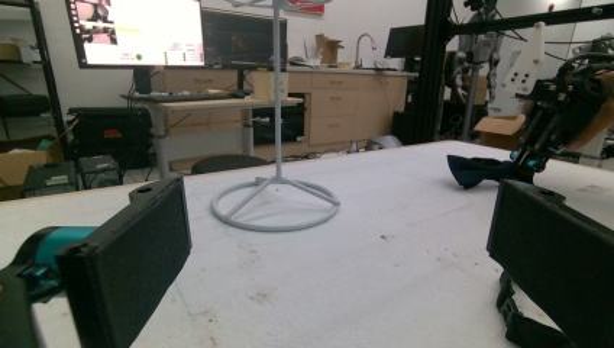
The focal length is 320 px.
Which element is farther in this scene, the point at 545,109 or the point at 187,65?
the point at 187,65

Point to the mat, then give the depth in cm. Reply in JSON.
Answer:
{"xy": [275, 206], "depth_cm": 34.0}

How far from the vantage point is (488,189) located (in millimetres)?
408

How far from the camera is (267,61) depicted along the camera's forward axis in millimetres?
1977

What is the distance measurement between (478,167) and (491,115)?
395.0 cm

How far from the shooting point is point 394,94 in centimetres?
341.4

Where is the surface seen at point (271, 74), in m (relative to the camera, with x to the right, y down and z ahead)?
(-0.183, -0.508, 1.611)

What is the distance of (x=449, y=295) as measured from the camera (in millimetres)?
207

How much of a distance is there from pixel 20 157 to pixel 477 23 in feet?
8.055

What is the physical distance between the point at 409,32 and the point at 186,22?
97.80 inches

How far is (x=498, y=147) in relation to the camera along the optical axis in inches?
81.82

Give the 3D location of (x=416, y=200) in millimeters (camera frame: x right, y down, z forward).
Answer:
(127, 31, 365)

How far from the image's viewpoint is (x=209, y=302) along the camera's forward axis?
19.4 centimetres

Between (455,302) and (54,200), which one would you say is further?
(54,200)

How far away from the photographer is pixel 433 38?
4.445ft

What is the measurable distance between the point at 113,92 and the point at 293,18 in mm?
1714

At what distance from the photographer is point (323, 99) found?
9.786 ft

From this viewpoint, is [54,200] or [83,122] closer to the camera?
[54,200]

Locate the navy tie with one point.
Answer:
(481,170)
